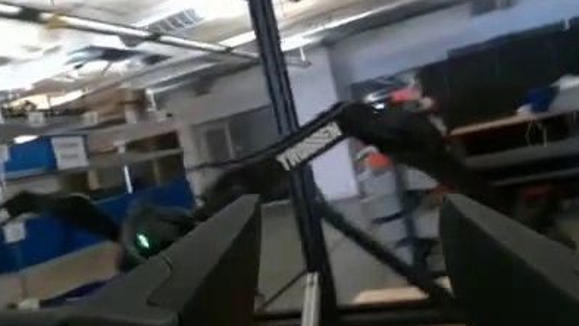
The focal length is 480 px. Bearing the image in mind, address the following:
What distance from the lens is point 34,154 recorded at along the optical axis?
3.068 m

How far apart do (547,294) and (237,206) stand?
2.26 inches

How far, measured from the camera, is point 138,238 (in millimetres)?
500

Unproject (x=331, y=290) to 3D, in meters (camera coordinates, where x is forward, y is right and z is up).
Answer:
(0.839, 0.073, -0.219)

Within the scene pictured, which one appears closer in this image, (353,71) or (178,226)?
(178,226)

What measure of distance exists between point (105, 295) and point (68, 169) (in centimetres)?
347.3

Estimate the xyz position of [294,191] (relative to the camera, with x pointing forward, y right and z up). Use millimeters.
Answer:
(815, 9, -48)

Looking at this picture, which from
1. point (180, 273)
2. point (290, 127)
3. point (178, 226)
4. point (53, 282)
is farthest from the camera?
point (53, 282)

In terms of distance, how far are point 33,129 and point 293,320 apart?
2.824 metres

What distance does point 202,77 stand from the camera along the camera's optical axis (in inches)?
178.69

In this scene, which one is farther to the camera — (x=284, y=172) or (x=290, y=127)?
(x=290, y=127)

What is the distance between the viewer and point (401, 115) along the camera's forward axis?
24.63 inches

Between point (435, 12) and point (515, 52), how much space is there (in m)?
0.841

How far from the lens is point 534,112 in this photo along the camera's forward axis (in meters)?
3.946

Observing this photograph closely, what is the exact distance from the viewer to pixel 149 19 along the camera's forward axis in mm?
3937

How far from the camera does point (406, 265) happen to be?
783mm

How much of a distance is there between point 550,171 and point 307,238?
3.883m

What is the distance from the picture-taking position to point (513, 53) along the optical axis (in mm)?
4031

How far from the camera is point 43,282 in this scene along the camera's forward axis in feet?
9.800

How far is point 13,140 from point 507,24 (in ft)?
13.161

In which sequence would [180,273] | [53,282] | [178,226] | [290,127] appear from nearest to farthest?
1. [180,273]
2. [178,226]
3. [290,127]
4. [53,282]

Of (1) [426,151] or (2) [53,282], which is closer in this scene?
(1) [426,151]

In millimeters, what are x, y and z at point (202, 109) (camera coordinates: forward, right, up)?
(4547, -835, 519)
